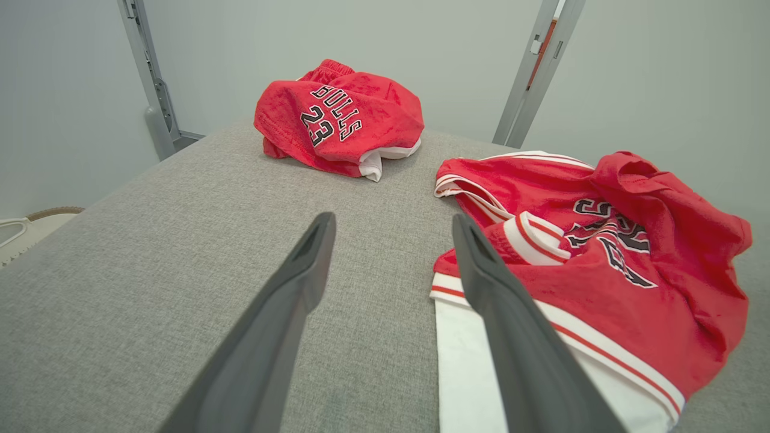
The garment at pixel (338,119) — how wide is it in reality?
0.171 meters.
